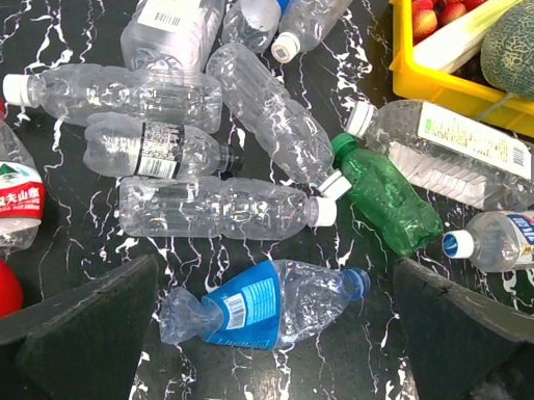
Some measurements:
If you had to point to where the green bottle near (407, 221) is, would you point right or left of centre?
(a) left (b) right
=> b
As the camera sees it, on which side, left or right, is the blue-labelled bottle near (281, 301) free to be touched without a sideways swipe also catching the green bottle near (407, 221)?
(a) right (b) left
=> b
